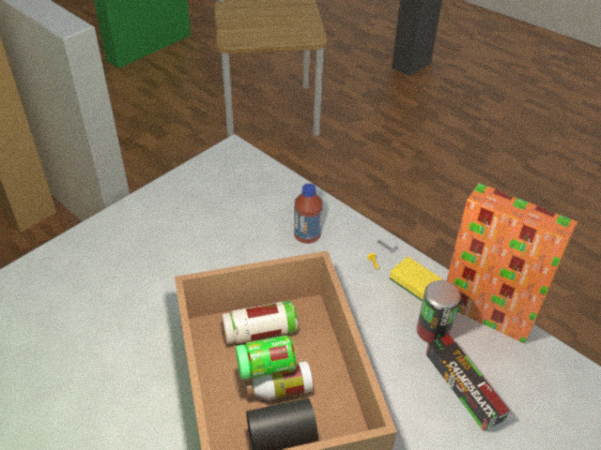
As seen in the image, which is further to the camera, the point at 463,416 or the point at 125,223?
the point at 125,223

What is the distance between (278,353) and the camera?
1.18 m

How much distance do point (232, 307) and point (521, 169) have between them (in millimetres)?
1909

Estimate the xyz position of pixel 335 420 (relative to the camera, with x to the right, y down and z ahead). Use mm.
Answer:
(62, 346, 1209)

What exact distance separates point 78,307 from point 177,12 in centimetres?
245.9

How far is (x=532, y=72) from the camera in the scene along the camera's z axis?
3.44 meters

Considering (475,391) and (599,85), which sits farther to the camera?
(599,85)

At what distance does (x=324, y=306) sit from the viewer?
139.2 cm

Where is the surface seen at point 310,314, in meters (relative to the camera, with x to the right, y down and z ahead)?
(0.020, 0.180, 1.376)

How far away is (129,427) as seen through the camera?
47.02 inches

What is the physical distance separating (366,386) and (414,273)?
344 mm

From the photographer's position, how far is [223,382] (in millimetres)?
1260

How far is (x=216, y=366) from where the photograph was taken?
4.215 feet

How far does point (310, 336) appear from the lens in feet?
4.39

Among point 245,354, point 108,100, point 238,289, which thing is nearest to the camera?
point 245,354

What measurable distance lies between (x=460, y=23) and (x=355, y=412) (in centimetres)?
305.2

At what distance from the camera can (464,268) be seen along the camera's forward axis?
1.30 m
